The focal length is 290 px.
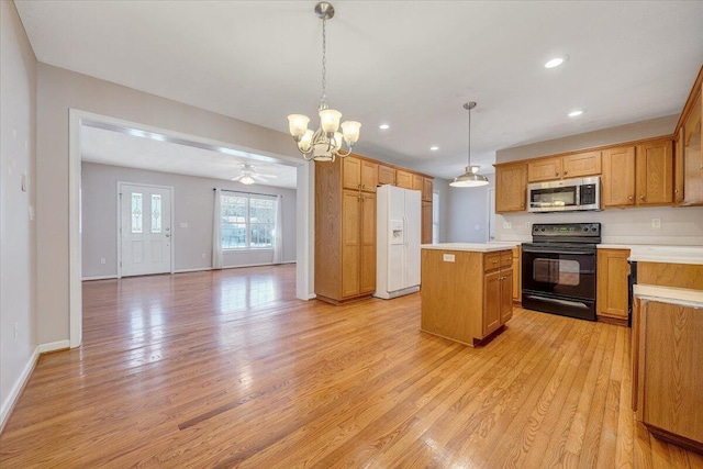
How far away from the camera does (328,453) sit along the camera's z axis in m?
1.44

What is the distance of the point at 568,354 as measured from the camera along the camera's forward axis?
261cm

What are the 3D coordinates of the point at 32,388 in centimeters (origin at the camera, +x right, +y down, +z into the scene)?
(-222, 107, 200)

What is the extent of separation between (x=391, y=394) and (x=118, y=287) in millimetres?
5979

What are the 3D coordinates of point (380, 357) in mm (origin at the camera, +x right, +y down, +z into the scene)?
(255, 1076, 2514)

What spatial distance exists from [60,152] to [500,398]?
4176mm

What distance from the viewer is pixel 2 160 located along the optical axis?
1695 mm

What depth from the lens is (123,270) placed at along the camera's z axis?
21.7ft

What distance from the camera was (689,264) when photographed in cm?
176

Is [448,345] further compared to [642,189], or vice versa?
[642,189]

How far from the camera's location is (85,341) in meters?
2.85

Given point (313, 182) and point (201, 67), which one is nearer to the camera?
point (201, 67)

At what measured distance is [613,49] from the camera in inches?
92.0

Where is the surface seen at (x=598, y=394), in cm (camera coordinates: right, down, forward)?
(168, 109, 196)

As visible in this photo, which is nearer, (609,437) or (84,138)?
(609,437)

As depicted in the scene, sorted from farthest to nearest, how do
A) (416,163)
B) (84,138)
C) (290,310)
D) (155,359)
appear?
(416,163)
(84,138)
(290,310)
(155,359)

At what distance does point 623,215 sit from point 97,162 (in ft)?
31.2

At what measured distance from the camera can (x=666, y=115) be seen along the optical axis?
11.7 ft

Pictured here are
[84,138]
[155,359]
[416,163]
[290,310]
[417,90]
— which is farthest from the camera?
[416,163]

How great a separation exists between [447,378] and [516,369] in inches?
24.6

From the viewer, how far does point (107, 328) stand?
320cm

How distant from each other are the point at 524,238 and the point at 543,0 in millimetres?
3623

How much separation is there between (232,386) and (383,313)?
220 centimetres
